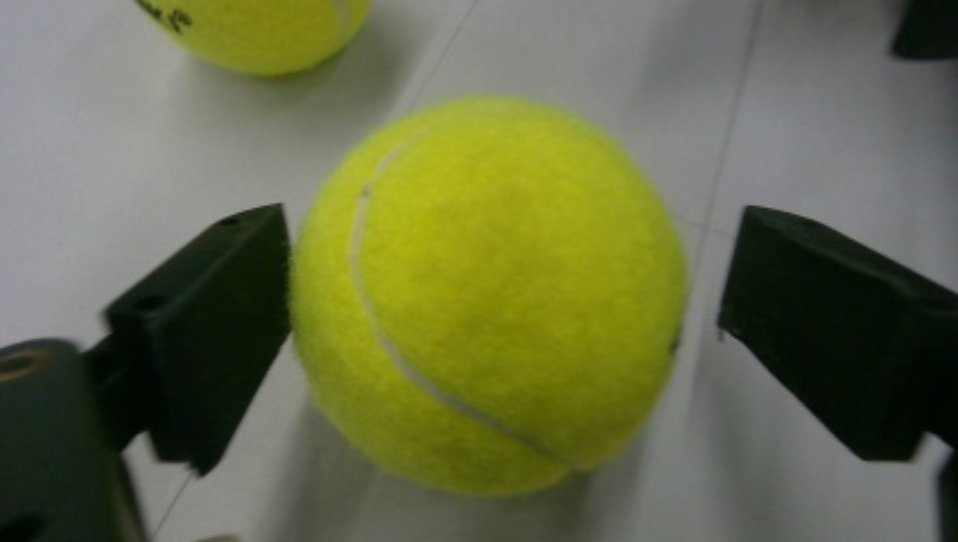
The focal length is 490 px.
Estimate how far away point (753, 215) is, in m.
0.088
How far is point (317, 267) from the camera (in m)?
0.069
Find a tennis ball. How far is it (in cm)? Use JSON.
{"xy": [486, 281], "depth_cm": 5.9}
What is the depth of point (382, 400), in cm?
6.4
